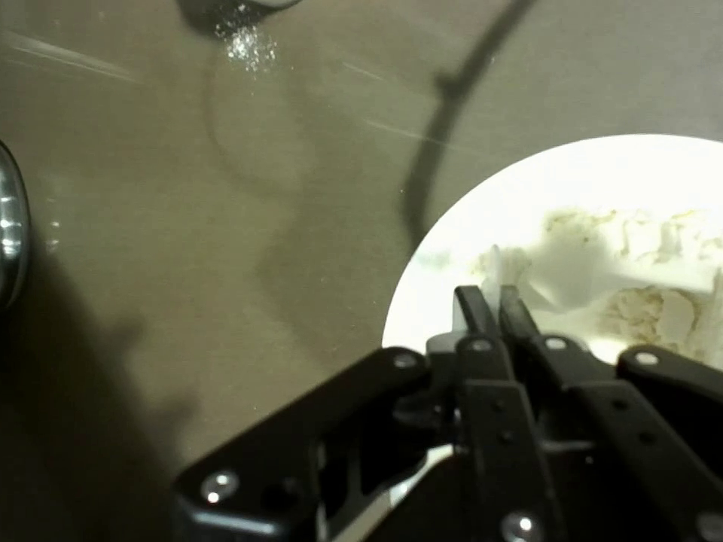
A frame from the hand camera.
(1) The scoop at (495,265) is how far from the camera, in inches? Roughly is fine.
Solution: ~7in.
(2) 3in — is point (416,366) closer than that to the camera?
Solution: No.
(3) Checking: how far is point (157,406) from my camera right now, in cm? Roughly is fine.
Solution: ~41cm.
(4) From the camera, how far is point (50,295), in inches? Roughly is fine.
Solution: ~19in.
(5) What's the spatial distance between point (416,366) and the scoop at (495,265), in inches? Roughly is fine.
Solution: ~3in.
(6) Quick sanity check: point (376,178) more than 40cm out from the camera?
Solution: No.
